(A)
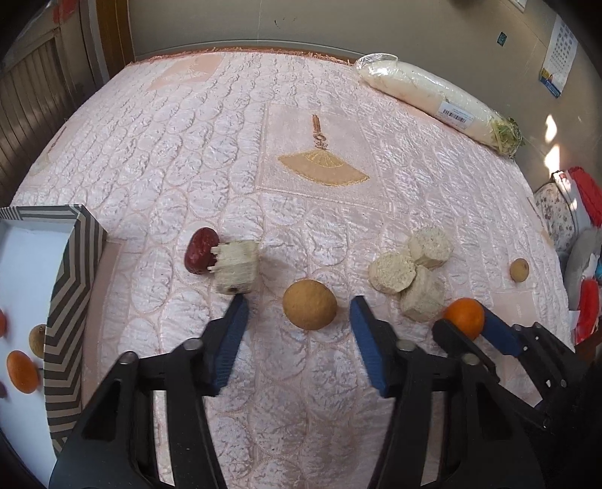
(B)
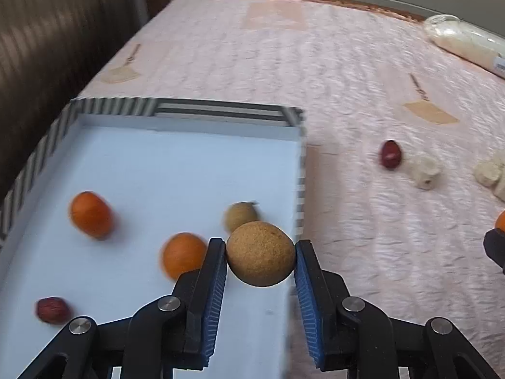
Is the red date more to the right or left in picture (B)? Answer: Left.
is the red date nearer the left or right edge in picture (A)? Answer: Left.
